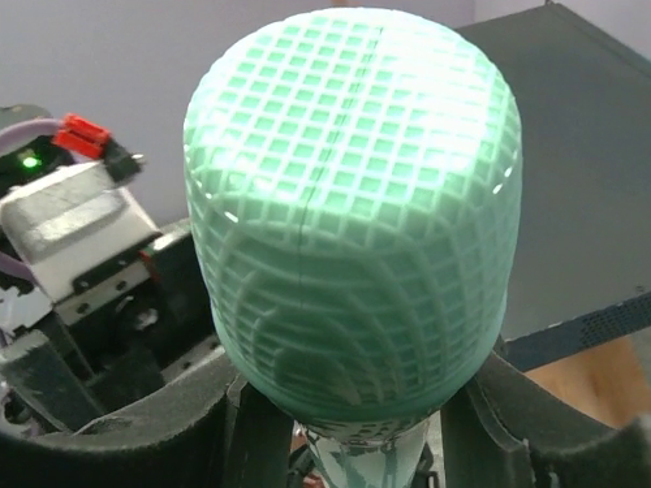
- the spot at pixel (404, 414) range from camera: 0.090 m
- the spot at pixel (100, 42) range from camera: 0.806 m
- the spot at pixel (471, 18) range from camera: 1.013 m
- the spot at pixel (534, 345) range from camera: 0.351 m
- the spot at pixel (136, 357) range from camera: 0.304 m
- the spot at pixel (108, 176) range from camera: 0.259 m
